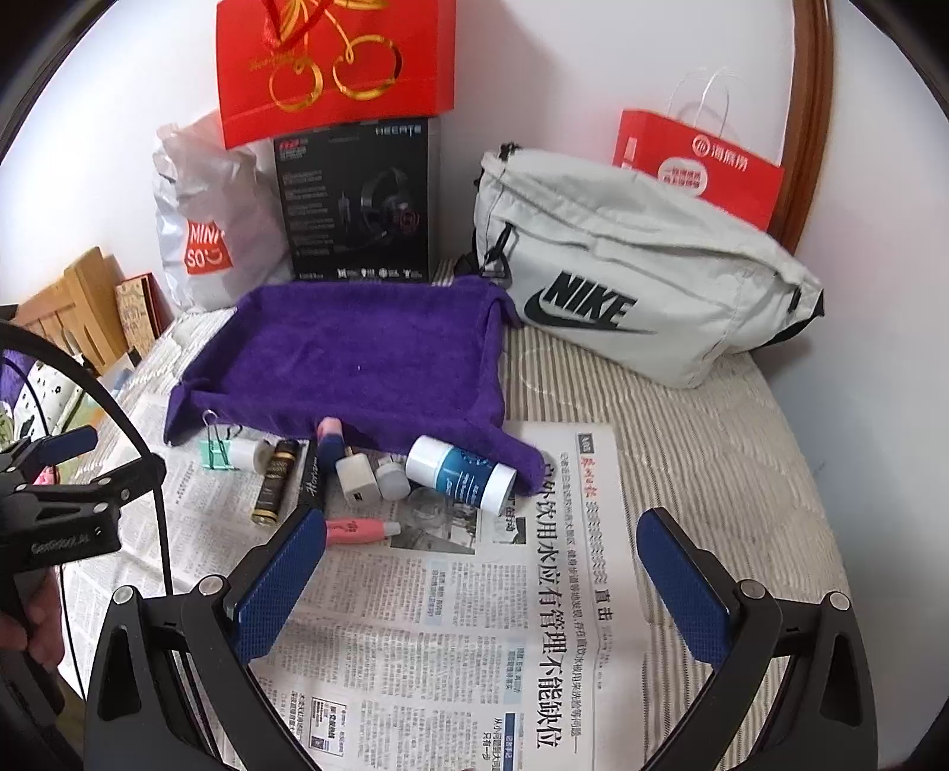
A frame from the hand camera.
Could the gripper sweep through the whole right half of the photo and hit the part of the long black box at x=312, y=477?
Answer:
no
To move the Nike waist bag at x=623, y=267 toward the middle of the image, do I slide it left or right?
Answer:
left
